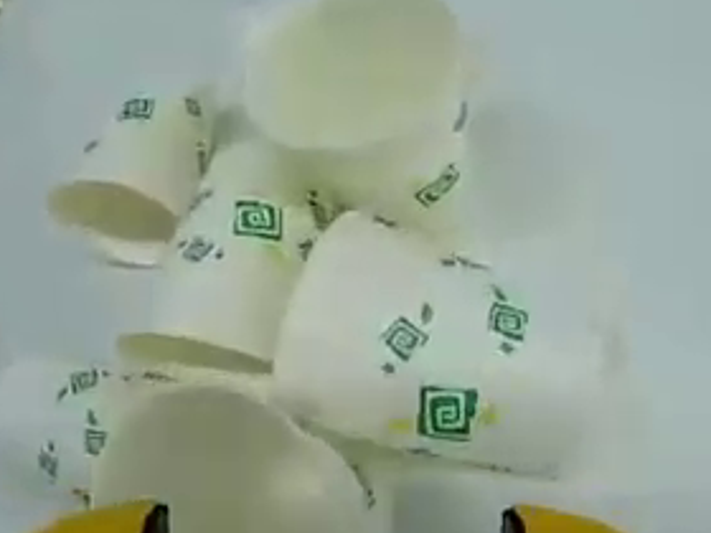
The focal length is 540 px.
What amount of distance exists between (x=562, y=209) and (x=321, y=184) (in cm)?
9.5

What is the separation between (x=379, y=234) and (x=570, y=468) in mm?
101

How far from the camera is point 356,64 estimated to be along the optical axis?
15.4 centimetres

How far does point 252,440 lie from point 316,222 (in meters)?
0.097

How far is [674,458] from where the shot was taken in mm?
147

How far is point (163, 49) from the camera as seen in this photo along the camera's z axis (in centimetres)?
33.5

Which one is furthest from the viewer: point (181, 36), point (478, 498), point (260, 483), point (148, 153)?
point (181, 36)

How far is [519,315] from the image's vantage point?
0.134 metres

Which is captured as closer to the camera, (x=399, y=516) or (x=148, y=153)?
(x=399, y=516)

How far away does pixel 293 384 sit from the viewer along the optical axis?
133 millimetres

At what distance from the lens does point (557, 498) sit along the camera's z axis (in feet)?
0.516

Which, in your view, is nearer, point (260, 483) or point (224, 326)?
point (260, 483)

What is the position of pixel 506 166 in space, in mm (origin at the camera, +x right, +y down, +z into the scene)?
(63, -41, 211)

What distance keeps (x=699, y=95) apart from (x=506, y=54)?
0.094 meters

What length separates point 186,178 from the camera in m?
0.214

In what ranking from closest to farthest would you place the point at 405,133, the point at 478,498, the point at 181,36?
the point at 405,133, the point at 478,498, the point at 181,36

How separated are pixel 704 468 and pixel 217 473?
15.3cm

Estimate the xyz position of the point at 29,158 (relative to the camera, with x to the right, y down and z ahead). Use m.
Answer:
(-0.250, -0.082, 0.348)

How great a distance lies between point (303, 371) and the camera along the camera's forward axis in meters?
0.133

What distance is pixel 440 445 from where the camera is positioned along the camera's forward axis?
0.129 metres

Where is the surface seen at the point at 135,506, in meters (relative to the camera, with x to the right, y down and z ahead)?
(-0.043, 0.048, 0.091)

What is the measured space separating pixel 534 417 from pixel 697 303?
89 millimetres
